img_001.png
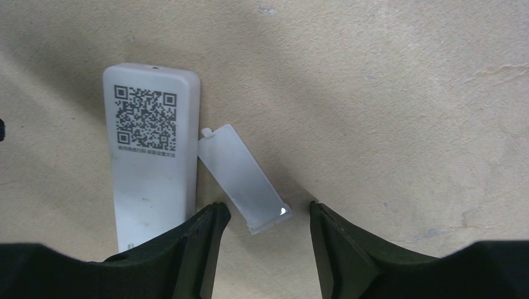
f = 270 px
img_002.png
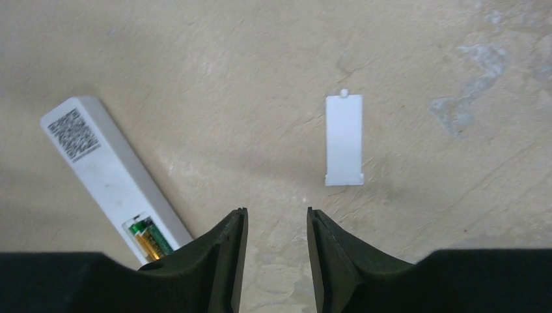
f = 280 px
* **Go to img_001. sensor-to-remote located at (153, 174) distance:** 12 cm
